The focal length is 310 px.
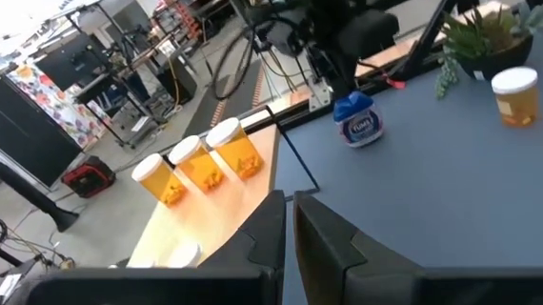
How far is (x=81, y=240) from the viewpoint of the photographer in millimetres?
2851

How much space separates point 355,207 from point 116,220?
9.270ft

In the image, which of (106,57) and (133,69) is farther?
(133,69)

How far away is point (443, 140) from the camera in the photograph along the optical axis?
46.7 cm

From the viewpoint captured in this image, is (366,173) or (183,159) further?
(366,173)

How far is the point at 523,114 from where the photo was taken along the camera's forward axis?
40.7cm

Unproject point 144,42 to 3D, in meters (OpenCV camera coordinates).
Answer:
(-1.748, -1.510, 4.141)

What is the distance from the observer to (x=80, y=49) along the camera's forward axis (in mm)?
3460

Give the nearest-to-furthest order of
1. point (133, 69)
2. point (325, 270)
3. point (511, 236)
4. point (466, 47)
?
point (325, 270) → point (511, 236) → point (466, 47) → point (133, 69)

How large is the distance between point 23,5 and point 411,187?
5111mm

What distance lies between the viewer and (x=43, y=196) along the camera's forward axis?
3181 millimetres

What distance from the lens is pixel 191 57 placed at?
4563mm

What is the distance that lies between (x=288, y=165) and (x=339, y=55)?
0.263 metres

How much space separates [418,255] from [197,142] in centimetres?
29.2

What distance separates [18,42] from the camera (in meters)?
3.877

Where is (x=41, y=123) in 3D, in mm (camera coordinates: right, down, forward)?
(-3138, -396, 4055)

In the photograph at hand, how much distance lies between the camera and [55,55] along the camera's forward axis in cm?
339.1

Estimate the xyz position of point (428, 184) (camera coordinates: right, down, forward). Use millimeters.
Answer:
(212, 43, 424)

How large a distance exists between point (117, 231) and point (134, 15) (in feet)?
9.623

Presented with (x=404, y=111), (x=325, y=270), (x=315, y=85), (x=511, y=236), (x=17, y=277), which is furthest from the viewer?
(x=17, y=277)

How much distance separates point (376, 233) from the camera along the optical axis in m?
0.409

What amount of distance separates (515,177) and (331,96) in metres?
0.387

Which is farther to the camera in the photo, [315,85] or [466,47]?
[315,85]
